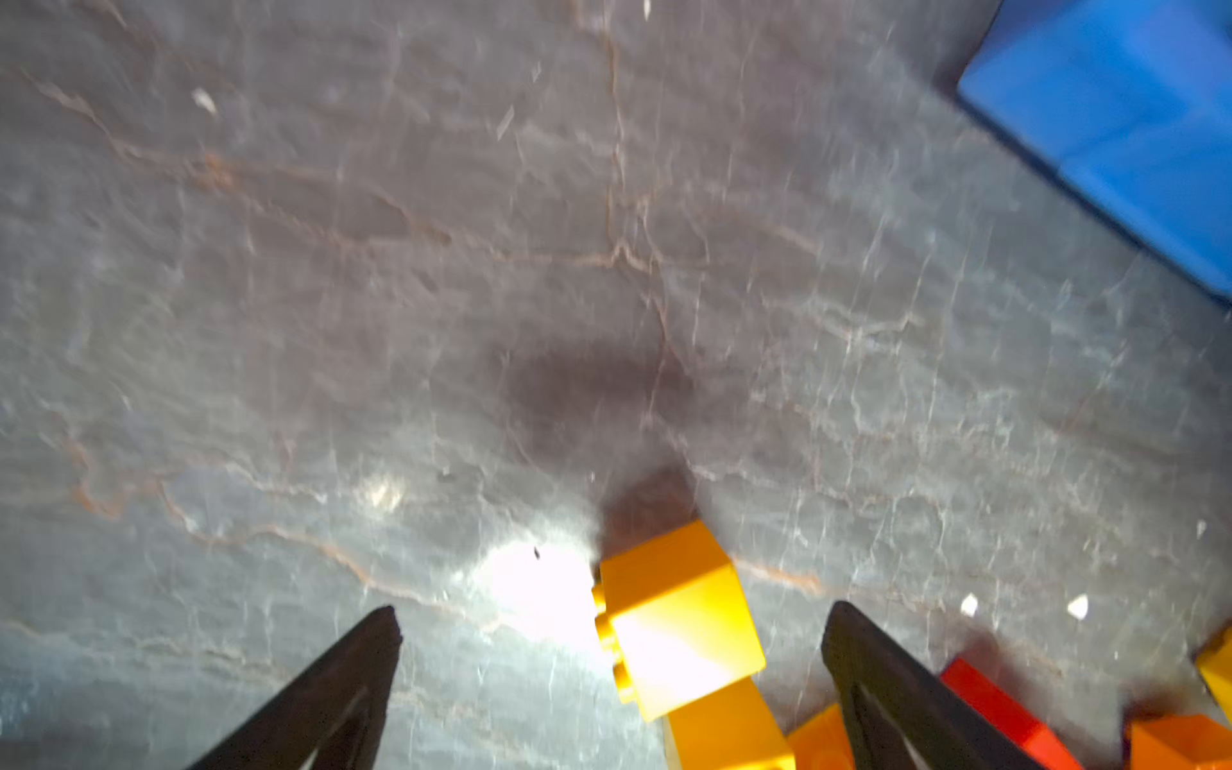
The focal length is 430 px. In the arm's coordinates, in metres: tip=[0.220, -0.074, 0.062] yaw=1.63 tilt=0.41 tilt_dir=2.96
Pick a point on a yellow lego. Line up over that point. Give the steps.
Yellow lego: pixel (680, 620)
Spot straight below the gripper: (590, 528)
Gap right in the picture ≈ 0.023 m
Gap up in the picture ≈ -0.013 m
Picture right, in the arm's axes = (cos(yaw), sin(yaw)) = (cos(1.63), sin(1.63)) = (-0.059, 0.998)
Picture up, in the arm's axes = (-sin(yaw), cos(yaw)) = (-0.998, -0.059)
Move = gap right * picture right + gap up * picture up = 0.023 * (-0.059, 0.998) + (-0.013) * (-0.998, -0.059) = (0.012, 0.024) m
New position = tip + move = (0.220, -0.074) + (0.012, 0.024) = (0.232, -0.050) m
Distance to move = sqrt(0.012^2 + 0.024^2) = 0.027 m
Lined up to begin with (within 0.02 m)? 0.027 >= 0.02, so no
